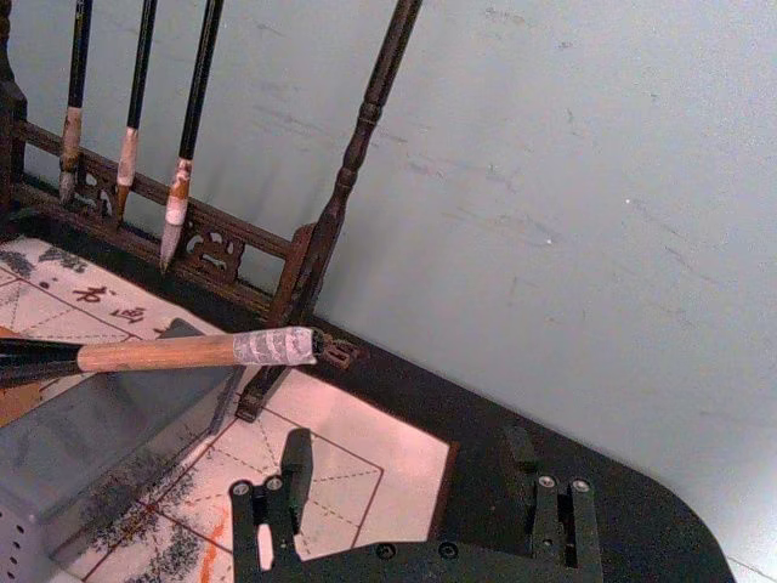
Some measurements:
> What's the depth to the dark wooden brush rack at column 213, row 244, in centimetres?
About 33.1 cm.
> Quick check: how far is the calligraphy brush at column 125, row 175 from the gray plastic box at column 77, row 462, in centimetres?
About 20.0 cm.
